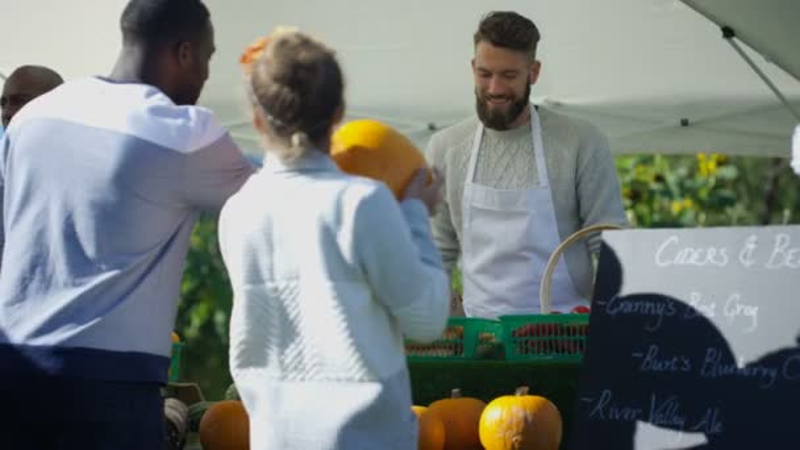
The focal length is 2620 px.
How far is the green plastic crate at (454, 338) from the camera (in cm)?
673.3
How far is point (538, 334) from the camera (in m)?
6.544
